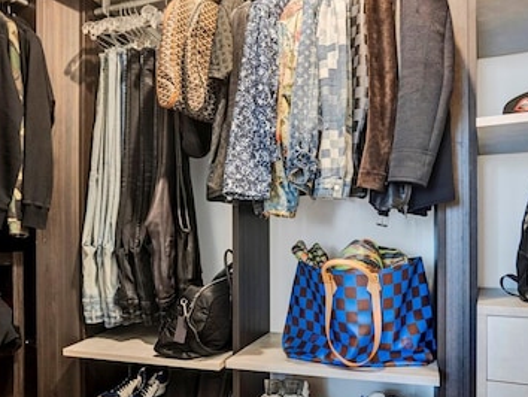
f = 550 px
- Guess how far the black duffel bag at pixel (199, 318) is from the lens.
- Close to 1.90 m.
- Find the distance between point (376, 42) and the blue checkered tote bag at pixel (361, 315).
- About 0.84 m apart.
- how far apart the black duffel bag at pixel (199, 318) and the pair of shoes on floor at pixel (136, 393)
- Just about 0.48 m.
